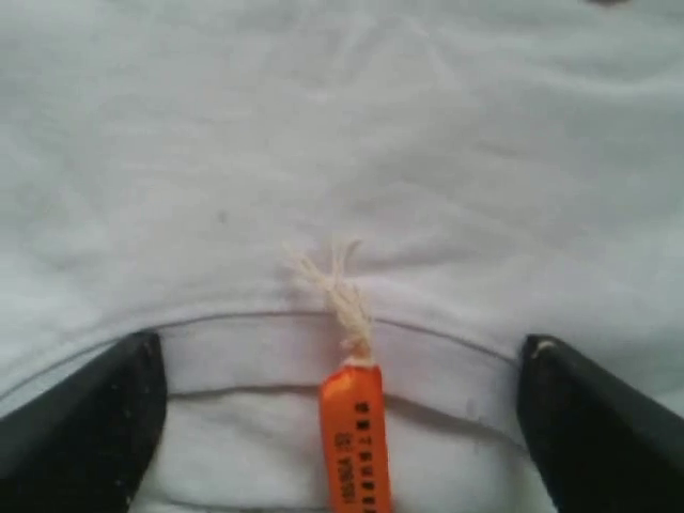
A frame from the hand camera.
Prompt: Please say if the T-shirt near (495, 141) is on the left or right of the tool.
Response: right

